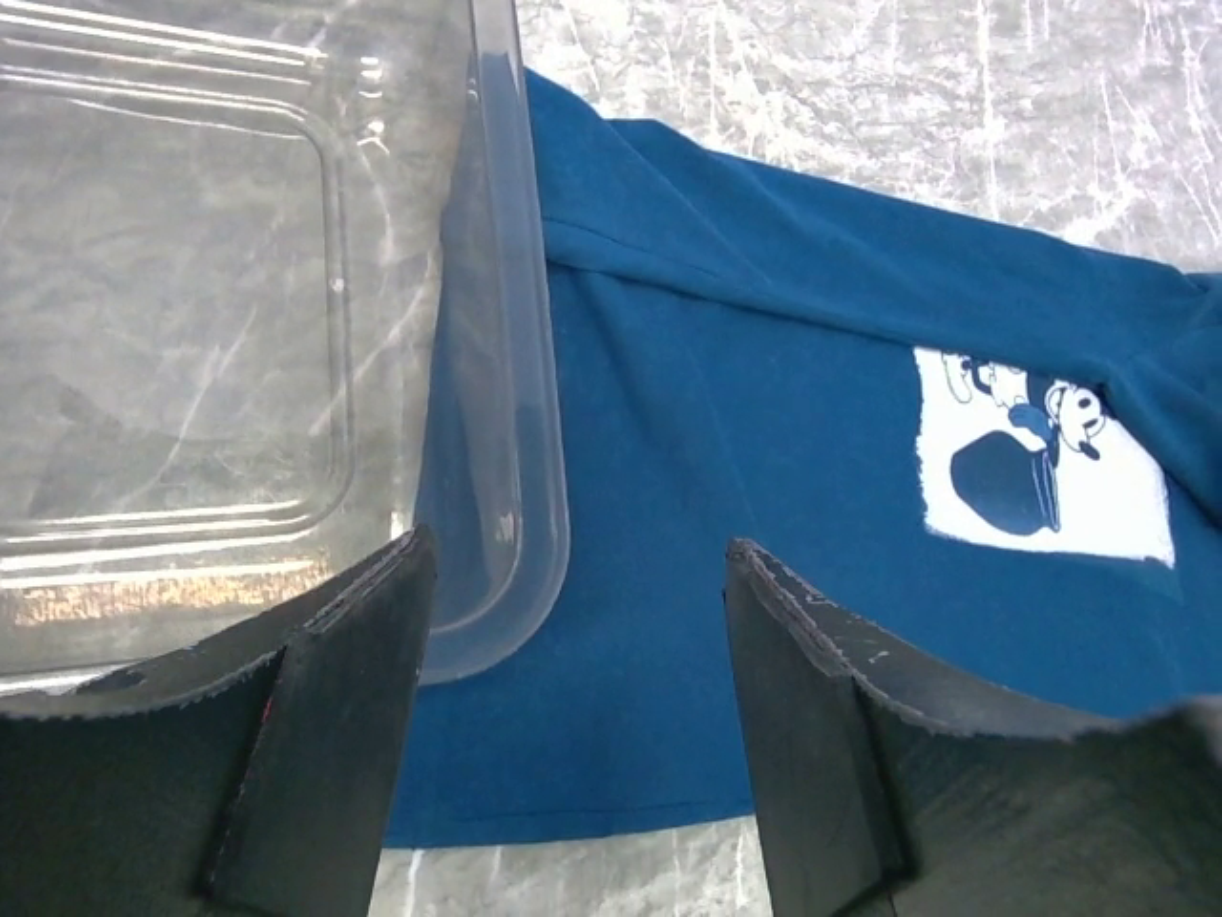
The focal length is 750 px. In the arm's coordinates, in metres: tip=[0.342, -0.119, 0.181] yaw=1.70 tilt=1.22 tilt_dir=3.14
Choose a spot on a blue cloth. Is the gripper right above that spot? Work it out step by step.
Blue cloth: pixel (745, 306)
Where the gripper would land: (499, 599)
Offset right in the picture ≈ 0.129 m
Offset up in the picture ≈ 0.162 m
Picture right, in the arm's axes = (cos(yaw), sin(yaw)) = (cos(1.70), sin(1.70)) = (-0.129, 0.992)
Picture up, in the arm's axes = (-sin(yaw), cos(yaw)) = (-0.992, -0.129)
Move = offset right × picture right + offset up × picture up = 0.129 × (-0.129, 0.992) + 0.162 × (-0.992, -0.129) = (-0.177, 0.107) m
Target = tip + move = (0.342, -0.119) + (-0.177, 0.107) = (0.165, -0.012) m
Length of the move = √((-0.177)² + 0.107²) = 0.207 m
Lined up (within 0.02 m)? 0.207 ≥ 0.02, so no
